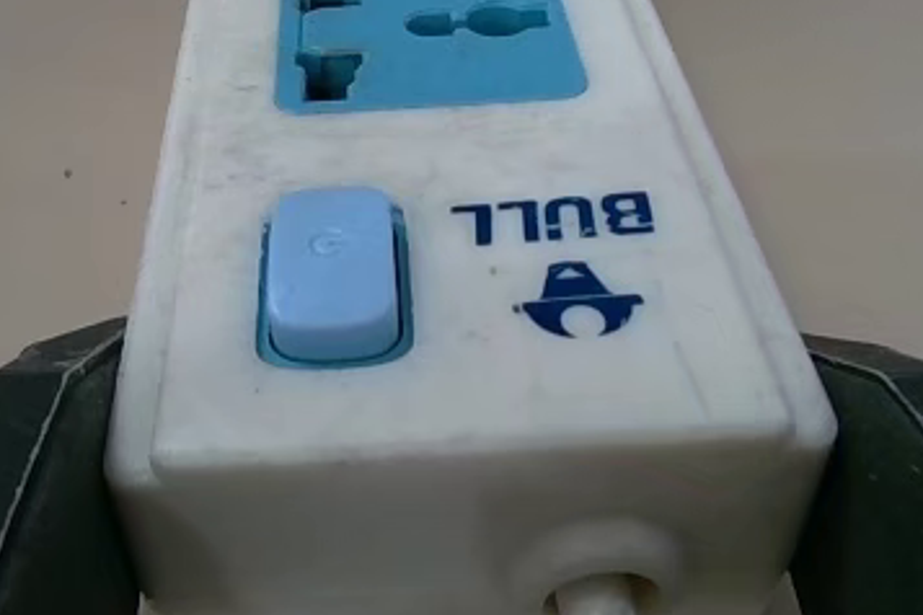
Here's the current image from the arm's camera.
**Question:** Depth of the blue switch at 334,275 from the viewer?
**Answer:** 8.3 centimeters

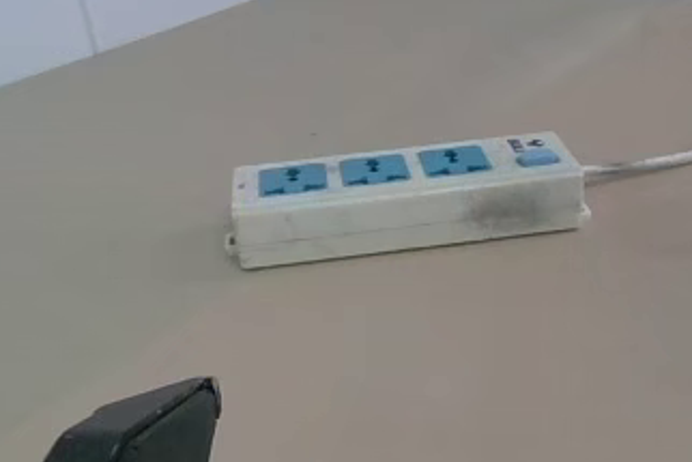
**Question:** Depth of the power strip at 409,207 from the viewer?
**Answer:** 39.3 centimeters

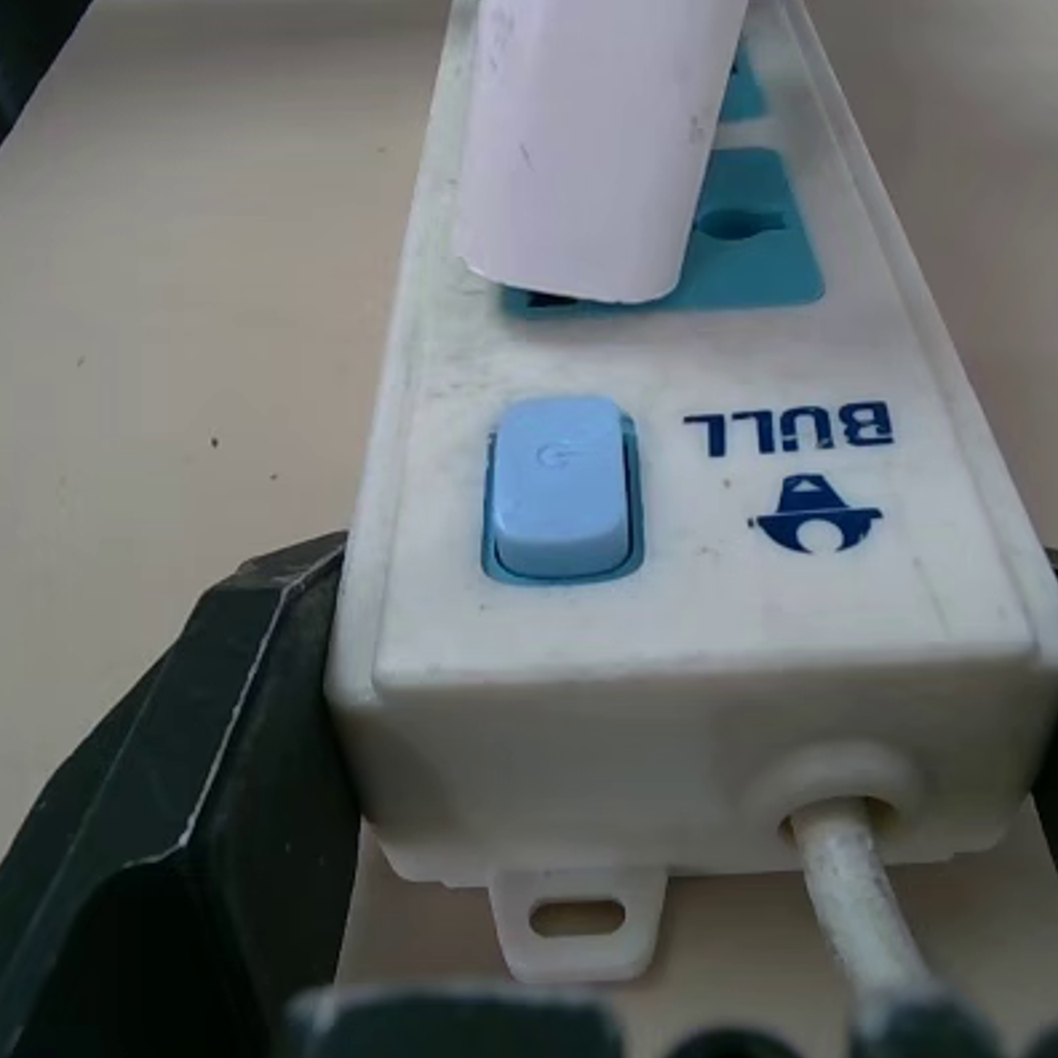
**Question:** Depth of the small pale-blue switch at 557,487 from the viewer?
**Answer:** 8.4 centimeters

